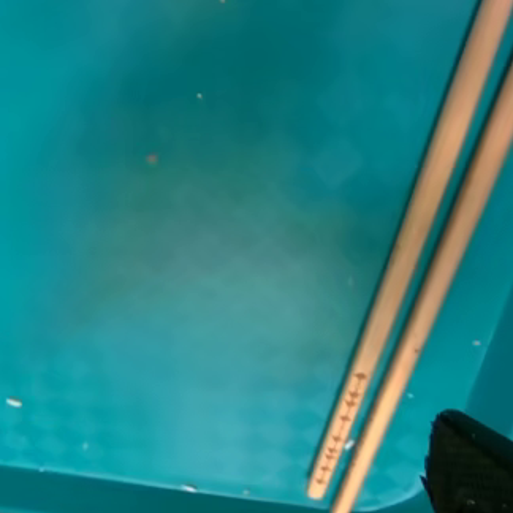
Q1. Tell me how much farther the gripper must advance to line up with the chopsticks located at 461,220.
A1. It's 65 mm.

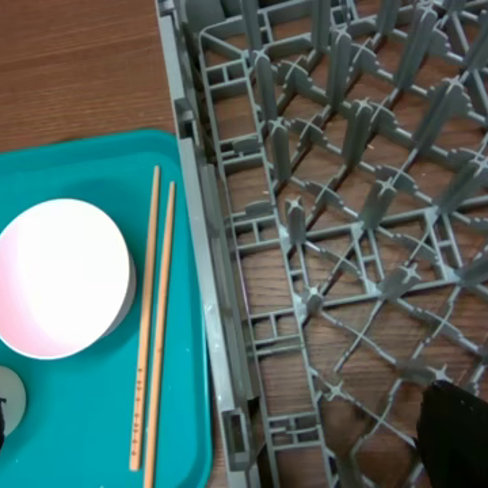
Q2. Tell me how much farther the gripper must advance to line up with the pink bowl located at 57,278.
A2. It's 248 mm.

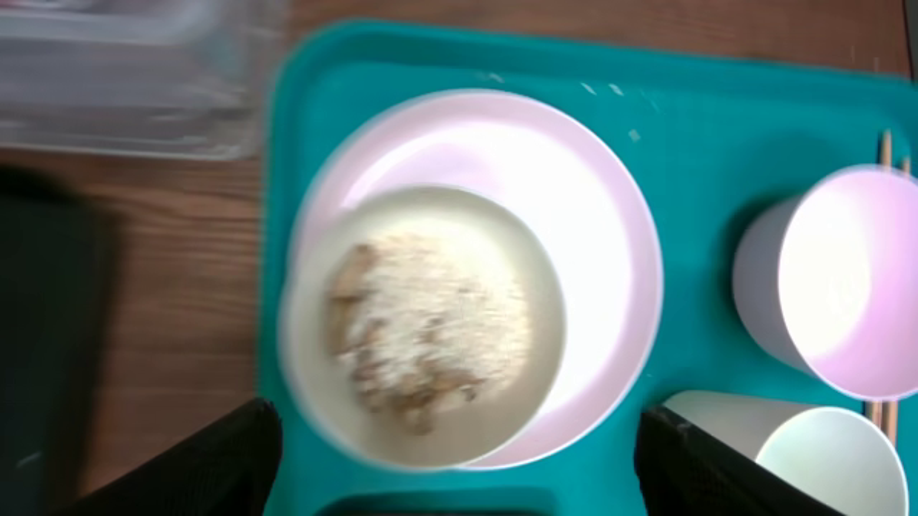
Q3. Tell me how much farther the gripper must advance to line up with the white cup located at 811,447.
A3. It's 73 mm.

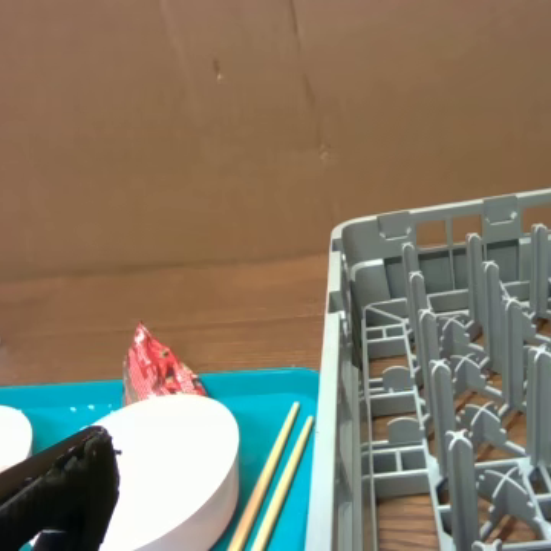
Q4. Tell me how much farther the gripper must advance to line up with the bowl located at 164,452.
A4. It's 179 mm.

